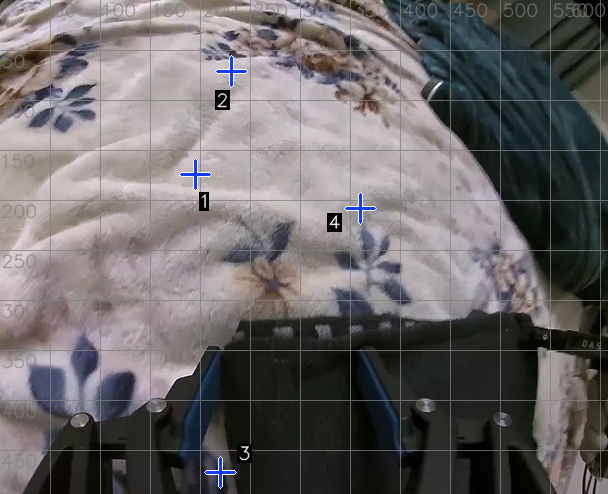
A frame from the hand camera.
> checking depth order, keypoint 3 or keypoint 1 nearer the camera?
Keypoint 3.
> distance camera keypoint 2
~183 mm.
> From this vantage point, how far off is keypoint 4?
~179 mm.
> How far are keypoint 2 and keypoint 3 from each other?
~257 mm.
